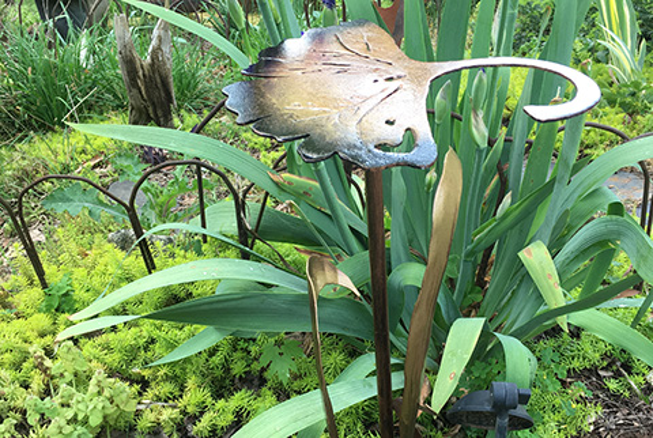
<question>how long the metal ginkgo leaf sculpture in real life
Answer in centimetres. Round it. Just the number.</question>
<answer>24</answer>
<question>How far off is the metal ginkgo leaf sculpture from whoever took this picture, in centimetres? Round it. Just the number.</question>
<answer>46</answer>
